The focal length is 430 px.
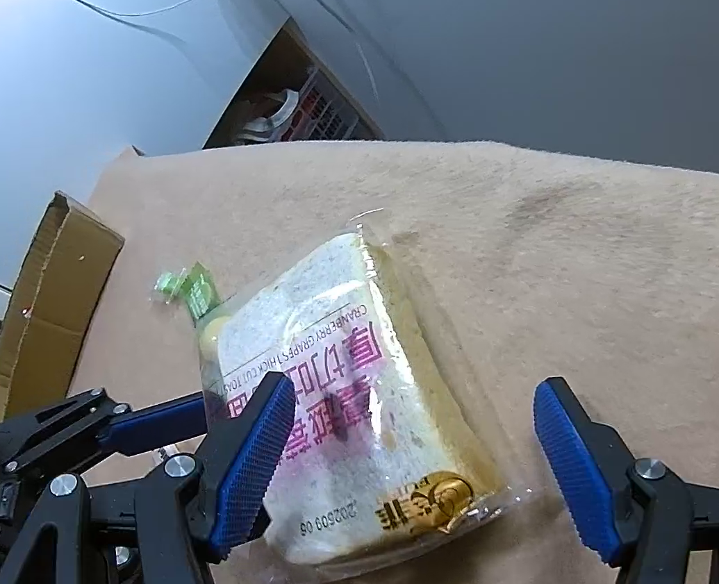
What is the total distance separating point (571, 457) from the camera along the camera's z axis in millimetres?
82

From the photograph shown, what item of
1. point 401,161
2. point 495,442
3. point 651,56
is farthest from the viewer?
point 651,56

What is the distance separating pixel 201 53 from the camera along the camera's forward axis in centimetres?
56.2

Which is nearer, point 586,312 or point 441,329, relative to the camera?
point 586,312

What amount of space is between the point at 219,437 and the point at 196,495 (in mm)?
17

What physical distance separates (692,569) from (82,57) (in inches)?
27.97

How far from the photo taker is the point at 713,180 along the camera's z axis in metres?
0.107

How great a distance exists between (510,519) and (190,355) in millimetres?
186

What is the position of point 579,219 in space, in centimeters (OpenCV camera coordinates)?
(7.6, -2.5, 13.3)

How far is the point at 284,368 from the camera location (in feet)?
0.466

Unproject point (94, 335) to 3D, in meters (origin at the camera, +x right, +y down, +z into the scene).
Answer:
(-0.234, 0.040, 0.324)

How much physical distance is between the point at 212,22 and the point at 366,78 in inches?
12.72

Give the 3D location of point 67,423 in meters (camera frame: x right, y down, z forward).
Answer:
(-0.139, 0.062, 0.160)

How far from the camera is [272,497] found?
0.129 m

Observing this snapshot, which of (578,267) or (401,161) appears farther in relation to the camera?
(401,161)

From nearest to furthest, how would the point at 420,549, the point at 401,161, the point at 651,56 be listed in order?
the point at 420,549
the point at 401,161
the point at 651,56

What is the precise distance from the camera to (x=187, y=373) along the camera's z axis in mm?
226

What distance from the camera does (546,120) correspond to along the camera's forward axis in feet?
2.076

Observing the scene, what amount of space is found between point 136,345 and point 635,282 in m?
0.294

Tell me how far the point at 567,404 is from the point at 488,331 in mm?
50

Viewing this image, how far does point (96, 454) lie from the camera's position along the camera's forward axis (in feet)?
0.505

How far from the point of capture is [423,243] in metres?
0.166

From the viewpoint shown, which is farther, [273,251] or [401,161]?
[273,251]
